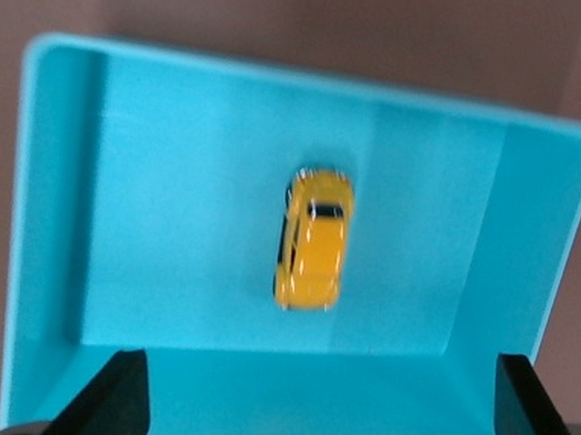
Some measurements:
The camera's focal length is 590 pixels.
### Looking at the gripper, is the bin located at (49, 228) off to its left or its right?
Left, that's it.

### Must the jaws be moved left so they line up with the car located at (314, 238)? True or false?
True.

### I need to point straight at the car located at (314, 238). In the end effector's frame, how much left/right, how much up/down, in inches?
Move 0.8 in to the left and 0.8 in down.

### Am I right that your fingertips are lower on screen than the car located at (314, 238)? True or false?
True.

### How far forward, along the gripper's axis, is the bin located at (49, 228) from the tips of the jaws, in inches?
6.1 in along the approach axis.

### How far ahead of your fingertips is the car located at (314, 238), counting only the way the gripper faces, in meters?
Around 0.224 m to go.

